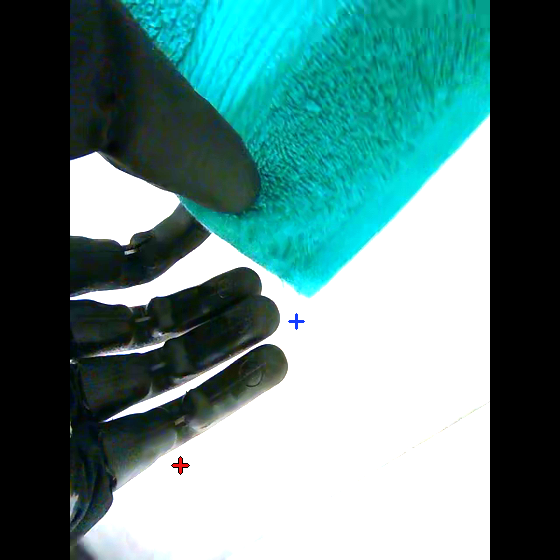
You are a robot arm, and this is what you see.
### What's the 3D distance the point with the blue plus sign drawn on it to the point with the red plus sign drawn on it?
407 mm.

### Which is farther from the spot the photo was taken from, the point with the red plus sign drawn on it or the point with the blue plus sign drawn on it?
The point with the red plus sign drawn on it.

